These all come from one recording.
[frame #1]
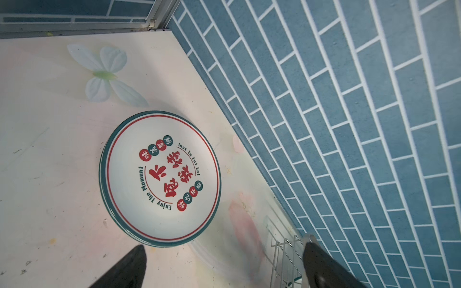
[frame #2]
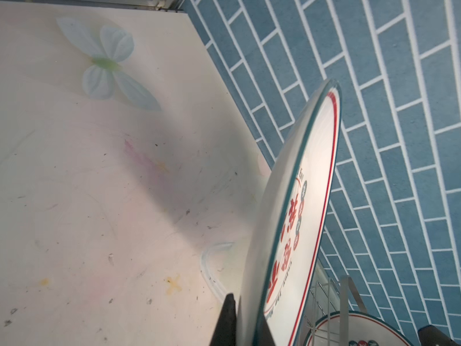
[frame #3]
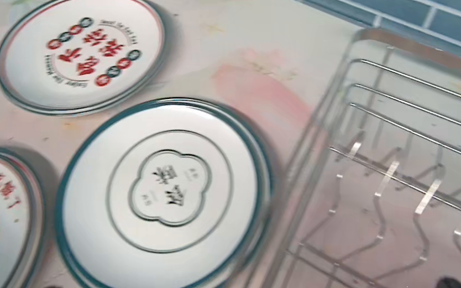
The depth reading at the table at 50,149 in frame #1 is 18cm.
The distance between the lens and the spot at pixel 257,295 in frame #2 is 6cm.
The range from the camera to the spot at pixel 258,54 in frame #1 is 37cm.
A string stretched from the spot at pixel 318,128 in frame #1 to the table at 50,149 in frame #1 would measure 49cm.
